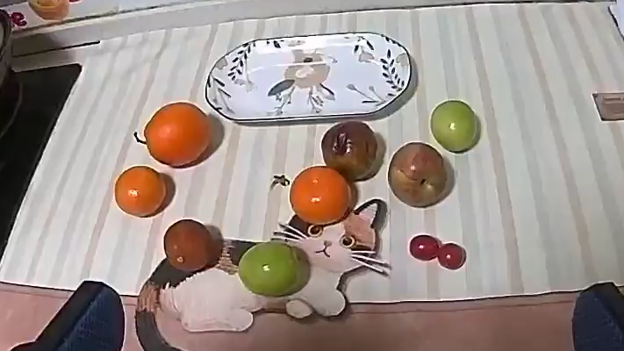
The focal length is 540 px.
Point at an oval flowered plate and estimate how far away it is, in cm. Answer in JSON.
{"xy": [234, 82], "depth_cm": 74.4}
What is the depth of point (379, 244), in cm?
56.8
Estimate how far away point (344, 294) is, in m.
0.53
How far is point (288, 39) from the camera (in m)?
0.77
